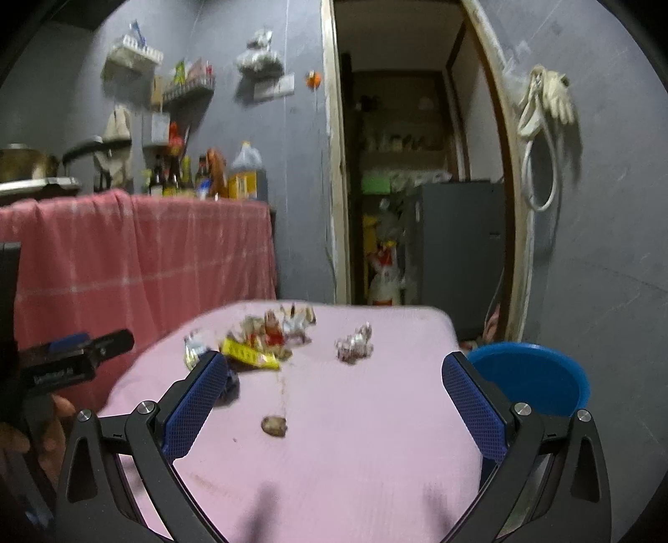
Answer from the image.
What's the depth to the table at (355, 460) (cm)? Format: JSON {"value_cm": 15.4}
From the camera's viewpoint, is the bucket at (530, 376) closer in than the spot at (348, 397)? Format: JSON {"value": false}
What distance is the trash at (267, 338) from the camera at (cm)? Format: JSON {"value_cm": 32.5}
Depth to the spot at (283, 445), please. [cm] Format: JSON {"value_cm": 16.7}
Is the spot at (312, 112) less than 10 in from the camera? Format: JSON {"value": false}
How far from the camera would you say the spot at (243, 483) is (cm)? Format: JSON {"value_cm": 12.7}
